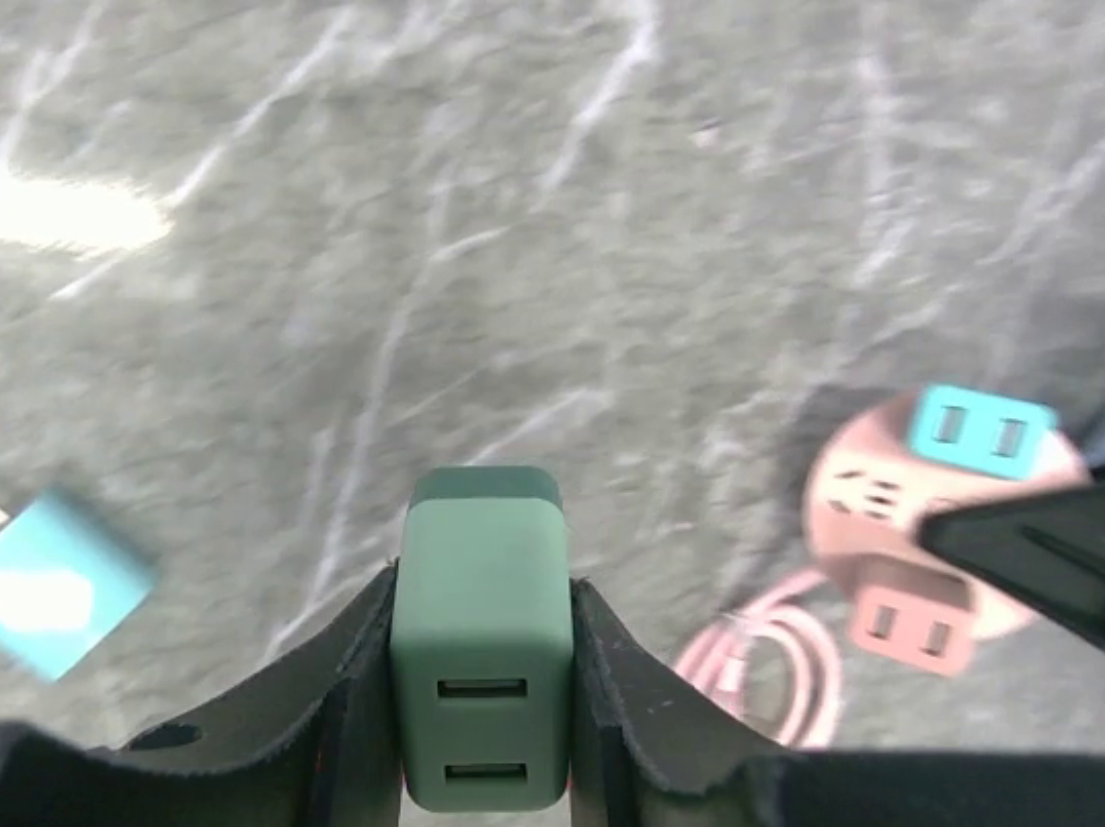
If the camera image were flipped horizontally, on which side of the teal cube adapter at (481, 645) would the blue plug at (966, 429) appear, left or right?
left
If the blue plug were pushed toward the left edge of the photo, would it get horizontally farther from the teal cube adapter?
no
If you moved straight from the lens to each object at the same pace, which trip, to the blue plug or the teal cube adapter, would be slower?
the blue plug
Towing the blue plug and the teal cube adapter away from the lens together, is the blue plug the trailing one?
no
